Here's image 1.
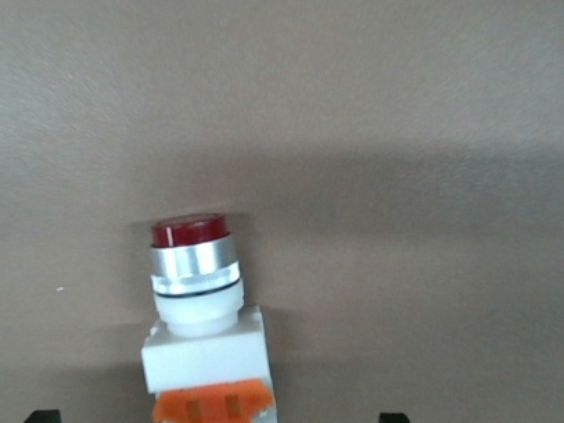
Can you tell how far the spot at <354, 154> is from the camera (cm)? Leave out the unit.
18.5
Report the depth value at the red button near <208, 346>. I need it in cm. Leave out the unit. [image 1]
15.9
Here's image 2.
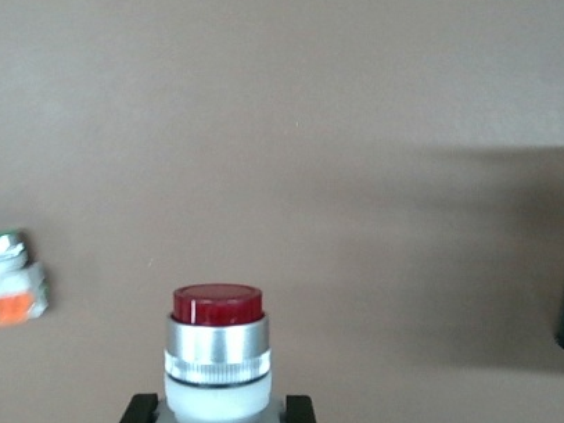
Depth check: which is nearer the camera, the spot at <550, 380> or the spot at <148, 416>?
spot at <148, 416>
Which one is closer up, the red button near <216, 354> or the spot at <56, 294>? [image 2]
red button near <216, 354>
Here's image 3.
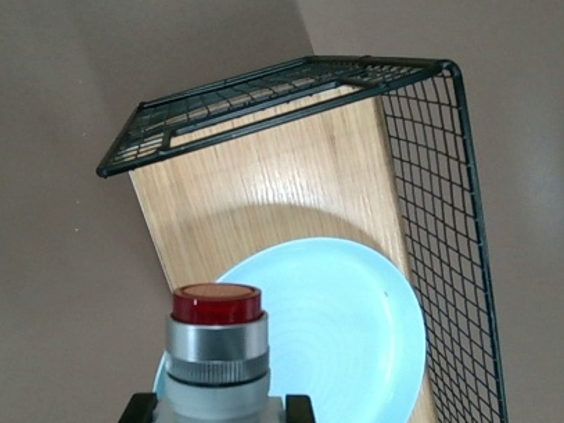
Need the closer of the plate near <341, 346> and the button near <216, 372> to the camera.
button
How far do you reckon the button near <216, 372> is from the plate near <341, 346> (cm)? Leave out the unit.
23.8
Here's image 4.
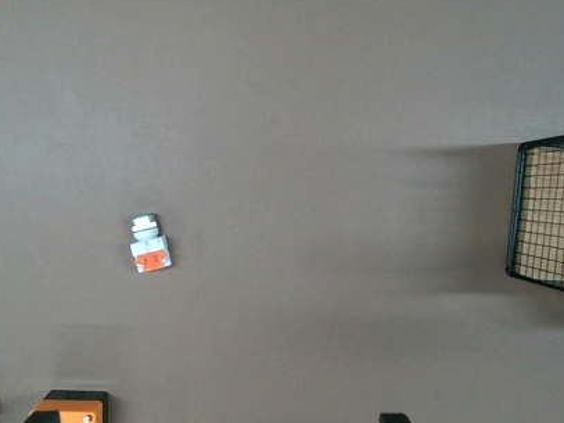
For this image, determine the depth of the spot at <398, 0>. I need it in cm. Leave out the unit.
63.3
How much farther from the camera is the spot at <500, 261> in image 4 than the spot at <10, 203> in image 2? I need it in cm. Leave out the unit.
27.3
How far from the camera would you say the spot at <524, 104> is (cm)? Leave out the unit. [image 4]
65.2
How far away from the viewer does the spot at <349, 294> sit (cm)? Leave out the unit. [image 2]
41.4
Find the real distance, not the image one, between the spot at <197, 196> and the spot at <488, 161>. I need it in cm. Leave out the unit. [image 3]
32.2
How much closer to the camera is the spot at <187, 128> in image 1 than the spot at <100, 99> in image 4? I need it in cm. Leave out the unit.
42.6
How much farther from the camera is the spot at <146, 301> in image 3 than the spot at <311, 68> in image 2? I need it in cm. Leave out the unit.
10.8
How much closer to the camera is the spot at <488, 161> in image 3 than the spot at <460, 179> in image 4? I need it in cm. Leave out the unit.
12.6
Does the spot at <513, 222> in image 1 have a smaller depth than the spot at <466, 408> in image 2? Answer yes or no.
Yes
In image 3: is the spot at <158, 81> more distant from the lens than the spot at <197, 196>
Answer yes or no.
Yes
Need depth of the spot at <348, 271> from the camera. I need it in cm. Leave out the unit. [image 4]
63.8
